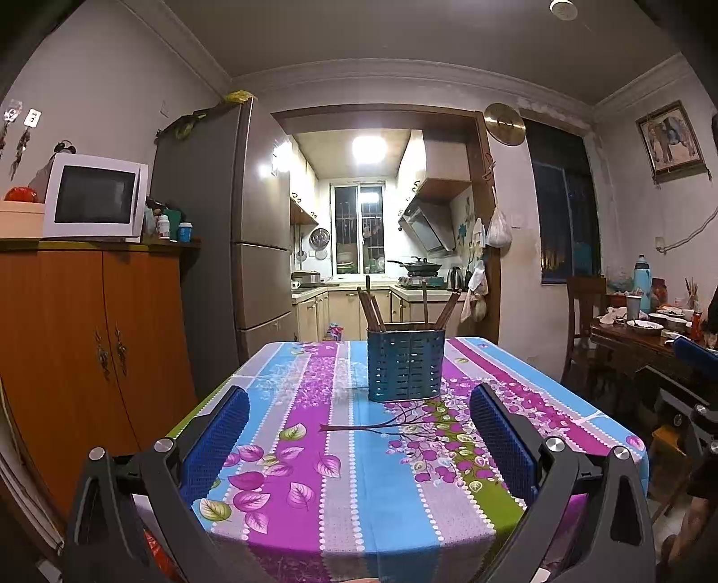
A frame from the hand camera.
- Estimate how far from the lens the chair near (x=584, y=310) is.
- Somewhere near 1.6m.
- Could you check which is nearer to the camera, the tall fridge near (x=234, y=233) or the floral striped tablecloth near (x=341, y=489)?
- The closer one is the floral striped tablecloth.
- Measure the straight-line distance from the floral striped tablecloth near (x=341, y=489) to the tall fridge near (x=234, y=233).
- Around 1.0m.
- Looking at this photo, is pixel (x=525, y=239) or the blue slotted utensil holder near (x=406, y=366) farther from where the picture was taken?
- That would be pixel (x=525, y=239).
